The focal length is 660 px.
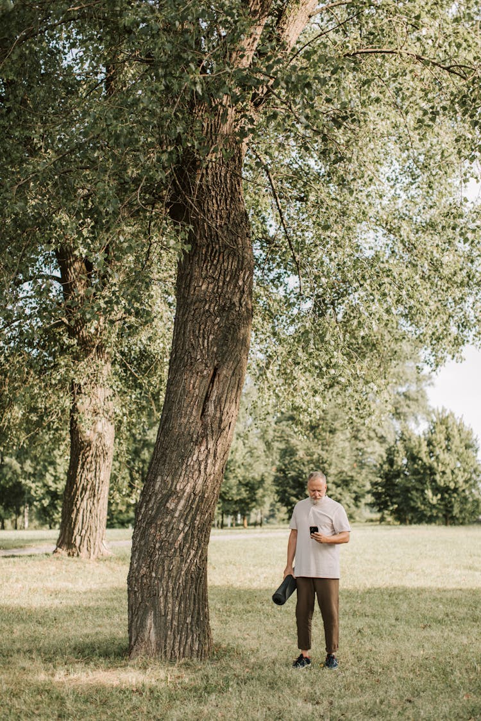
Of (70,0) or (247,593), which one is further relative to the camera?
(247,593)

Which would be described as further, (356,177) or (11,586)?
(11,586)

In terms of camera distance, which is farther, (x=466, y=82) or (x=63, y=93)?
(x=63, y=93)

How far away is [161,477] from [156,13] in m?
4.61

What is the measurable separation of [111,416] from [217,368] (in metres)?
8.55

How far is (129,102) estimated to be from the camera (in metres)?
6.31

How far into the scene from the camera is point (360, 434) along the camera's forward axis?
42.7 meters

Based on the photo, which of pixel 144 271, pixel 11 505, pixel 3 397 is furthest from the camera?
pixel 11 505

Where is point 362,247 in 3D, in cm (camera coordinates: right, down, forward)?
(222, -205, 1195)

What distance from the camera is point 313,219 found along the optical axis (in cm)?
1058

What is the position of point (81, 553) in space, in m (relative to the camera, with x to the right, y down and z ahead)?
(-3.69, 4.49, 15.30)

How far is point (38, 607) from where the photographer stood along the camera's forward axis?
9883mm

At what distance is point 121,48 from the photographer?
8.24m

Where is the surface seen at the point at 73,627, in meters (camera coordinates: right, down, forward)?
(-2.13, 3.41, 8.39)

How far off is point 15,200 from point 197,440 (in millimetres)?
3253

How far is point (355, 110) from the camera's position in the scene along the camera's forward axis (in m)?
10.1

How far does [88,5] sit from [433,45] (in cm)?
490

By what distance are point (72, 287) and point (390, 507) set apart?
32.7m

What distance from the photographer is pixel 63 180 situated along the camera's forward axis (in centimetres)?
718

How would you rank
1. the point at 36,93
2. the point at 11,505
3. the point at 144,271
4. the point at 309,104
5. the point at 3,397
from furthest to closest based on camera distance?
the point at 11,505
the point at 3,397
the point at 36,93
the point at 144,271
the point at 309,104

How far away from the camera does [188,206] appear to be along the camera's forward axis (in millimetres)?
7363

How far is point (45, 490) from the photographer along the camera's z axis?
4253cm

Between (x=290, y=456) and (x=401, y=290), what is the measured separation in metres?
29.5
